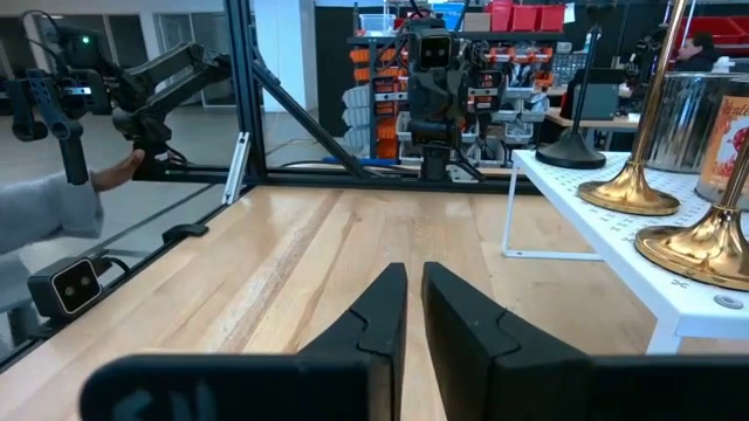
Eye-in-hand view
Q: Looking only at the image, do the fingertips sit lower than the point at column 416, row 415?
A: no
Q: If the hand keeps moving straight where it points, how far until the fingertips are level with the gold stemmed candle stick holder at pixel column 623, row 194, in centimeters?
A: 16.4 cm
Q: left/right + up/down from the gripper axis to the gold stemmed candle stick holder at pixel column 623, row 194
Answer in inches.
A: 6.6 in to the right, 1.1 in down
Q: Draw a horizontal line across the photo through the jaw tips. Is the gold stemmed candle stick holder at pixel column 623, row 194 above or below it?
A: above
